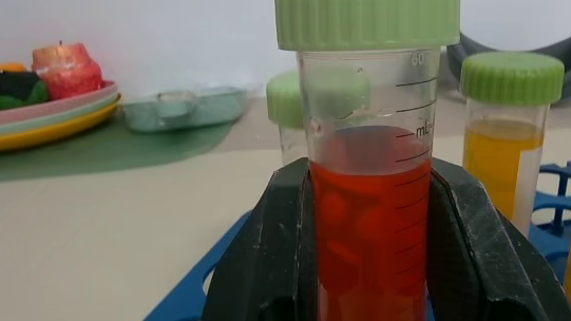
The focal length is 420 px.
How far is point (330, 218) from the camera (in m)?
0.082
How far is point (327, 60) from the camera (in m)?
0.074
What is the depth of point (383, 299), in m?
0.084
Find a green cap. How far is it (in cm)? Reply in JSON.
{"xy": [384, 8], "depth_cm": 6.7}
